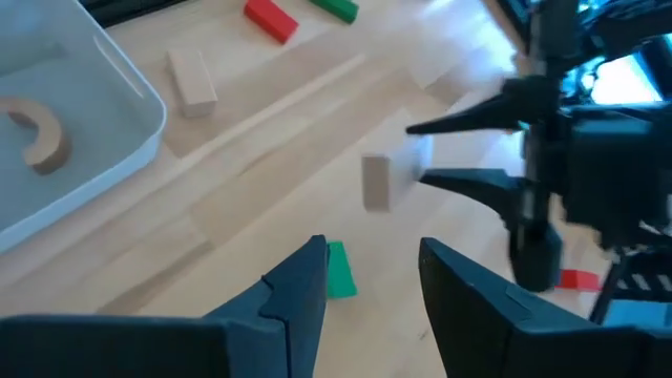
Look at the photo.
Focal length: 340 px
How far does the red block at pixel (286, 26) lie from the point of view of this shot in cm? Leave out the unit.
Answer:
41.1
left or right of the gripper, the white bin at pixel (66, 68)?
Answer:
left
The red block at pixel (286, 26) right of the gripper? (Y/N)
Answer:
N
to point at the tan wooden block at pixel (185, 58) how must the gripper move in left right and up down
(in cm)
Answer:
16.3 left, 6.7 up
wrist view, how much up or down to line the jaws with the red block at pixel (286, 26) in cm?
Answer:
10.5 up
